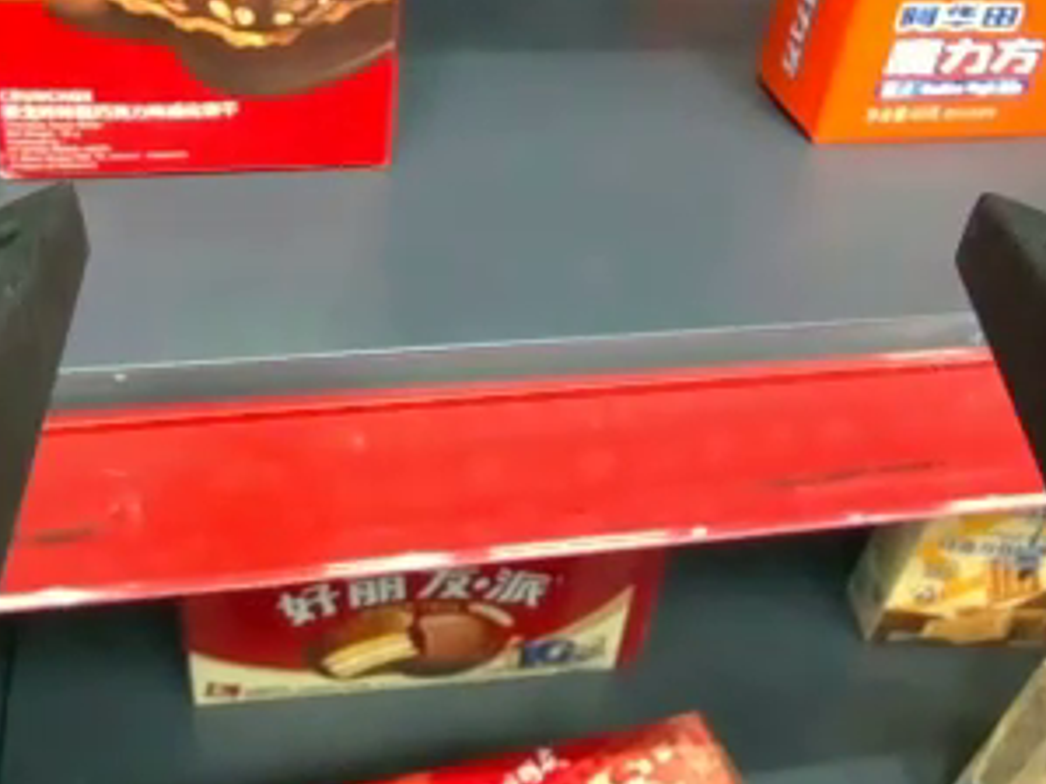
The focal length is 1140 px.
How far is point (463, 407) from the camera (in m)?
0.254
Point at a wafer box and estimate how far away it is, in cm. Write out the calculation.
Location: (467, 624)
Edges: (189, 648), (653, 607)
Apparent size = √((653 − 189)² + (648 − 607)²) = 466 px
True size ≈ 26.6 cm
Distance from the camera = focal length × true size ÷ apparent size = 1140 × 26.6 ÷ 466 = 65.1 cm
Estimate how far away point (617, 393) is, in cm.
26.1
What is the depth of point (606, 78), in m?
0.366
